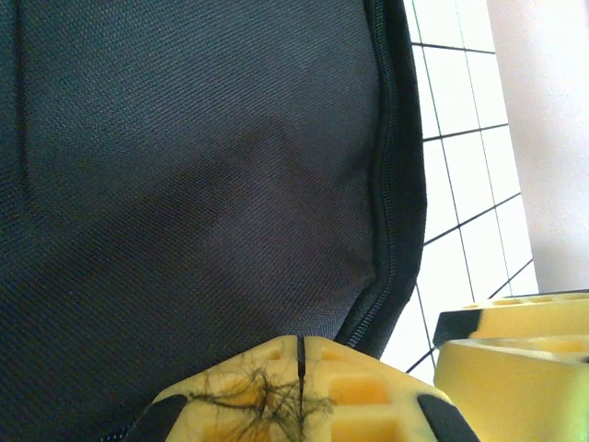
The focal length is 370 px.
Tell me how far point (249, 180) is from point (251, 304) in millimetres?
46

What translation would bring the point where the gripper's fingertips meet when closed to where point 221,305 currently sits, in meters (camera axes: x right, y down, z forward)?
(-0.026, -0.006, 0.029)

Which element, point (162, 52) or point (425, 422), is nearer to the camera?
point (425, 422)

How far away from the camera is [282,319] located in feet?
0.445

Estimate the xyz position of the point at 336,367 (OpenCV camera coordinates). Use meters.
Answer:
(0.009, 0.030, 0.074)

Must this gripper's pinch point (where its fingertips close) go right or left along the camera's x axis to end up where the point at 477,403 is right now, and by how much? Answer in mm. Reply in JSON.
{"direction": "right", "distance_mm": 43}

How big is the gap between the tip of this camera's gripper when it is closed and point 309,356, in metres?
0.016

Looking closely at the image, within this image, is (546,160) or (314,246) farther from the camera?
(546,160)

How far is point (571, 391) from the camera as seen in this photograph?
7.1 centimetres

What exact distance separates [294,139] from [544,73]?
1.836 ft

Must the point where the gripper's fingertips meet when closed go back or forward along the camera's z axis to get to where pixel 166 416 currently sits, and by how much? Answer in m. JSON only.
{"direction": "back", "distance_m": 0.035}

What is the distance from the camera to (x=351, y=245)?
16.1 centimetres

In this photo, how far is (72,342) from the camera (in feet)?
0.313

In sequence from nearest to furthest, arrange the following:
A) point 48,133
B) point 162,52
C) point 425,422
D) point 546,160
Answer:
point 425,422 → point 48,133 → point 162,52 → point 546,160

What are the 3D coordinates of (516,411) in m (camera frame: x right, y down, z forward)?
(0.049, 0.041, 0.079)

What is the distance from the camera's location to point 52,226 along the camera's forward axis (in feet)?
0.314

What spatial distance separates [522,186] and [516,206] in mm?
39

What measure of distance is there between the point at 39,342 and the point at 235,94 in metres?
0.098

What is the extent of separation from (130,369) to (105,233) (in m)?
0.039

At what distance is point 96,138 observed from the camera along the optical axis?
10.5cm

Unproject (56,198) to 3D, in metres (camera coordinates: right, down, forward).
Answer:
(-0.064, -0.007, 0.097)

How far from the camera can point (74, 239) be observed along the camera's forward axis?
98 millimetres

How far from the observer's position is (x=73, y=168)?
0.101 meters

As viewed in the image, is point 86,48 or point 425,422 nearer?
point 425,422

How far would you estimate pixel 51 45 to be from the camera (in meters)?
0.099

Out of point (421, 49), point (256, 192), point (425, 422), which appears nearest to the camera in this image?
point (425, 422)
